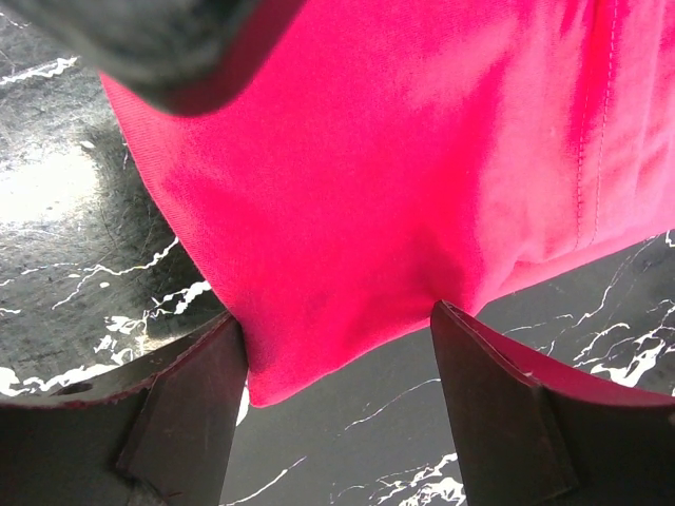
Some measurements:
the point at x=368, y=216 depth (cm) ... 13.5
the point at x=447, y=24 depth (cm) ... 11.8
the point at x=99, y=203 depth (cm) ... 12.4
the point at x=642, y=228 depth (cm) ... 18.2
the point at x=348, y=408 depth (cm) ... 18.8
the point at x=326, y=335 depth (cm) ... 14.5
